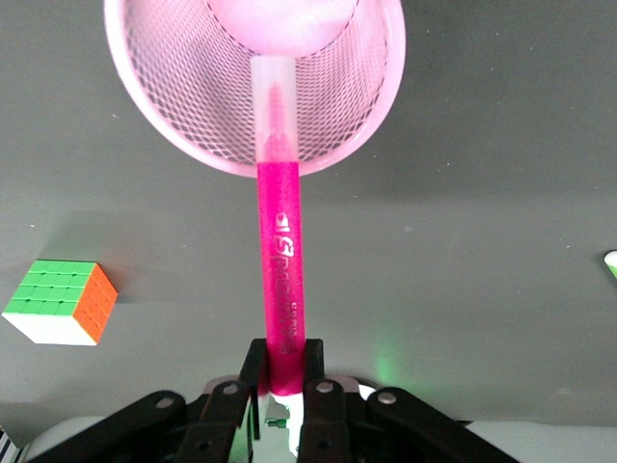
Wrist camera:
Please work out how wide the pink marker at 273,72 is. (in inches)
0.5 inches
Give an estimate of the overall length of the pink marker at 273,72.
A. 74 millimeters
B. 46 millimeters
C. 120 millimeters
C. 120 millimeters
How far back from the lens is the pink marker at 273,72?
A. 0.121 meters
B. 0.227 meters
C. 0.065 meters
A. 0.121 meters
